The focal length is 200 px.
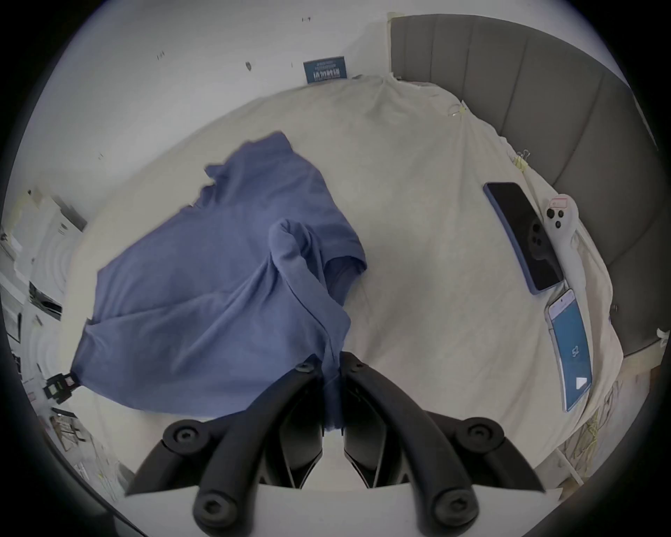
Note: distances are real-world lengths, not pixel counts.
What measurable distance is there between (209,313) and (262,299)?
72 mm

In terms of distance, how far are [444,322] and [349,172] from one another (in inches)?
8.53

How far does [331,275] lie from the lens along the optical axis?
185 millimetres

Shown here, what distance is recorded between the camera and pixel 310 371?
83 millimetres

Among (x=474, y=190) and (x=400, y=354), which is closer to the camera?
(x=400, y=354)

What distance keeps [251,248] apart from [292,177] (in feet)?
0.376

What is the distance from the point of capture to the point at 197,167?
0.361m

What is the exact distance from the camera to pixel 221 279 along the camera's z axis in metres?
0.210

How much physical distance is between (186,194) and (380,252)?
15.37 inches

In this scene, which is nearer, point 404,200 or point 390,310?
point 390,310

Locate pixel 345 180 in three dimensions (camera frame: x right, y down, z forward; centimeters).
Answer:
(1.3, -11.5, 24.4)

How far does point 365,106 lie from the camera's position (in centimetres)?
35.2

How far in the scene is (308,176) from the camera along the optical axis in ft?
0.812

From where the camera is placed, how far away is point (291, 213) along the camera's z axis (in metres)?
0.222

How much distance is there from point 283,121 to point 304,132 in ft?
0.389

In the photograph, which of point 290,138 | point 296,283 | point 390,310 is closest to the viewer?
point 296,283

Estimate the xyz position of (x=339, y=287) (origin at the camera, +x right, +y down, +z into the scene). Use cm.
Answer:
(0.3, 1.7, 18.5)

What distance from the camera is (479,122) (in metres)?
0.254

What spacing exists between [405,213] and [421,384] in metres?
0.177

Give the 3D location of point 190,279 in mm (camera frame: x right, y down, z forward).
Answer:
(-191, 13, 217)

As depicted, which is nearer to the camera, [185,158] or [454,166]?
[454,166]

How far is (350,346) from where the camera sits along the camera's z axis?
167 millimetres

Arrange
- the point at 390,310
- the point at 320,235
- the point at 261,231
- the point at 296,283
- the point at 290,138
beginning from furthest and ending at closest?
the point at 290,138 → the point at 261,231 → the point at 320,235 → the point at 390,310 → the point at 296,283
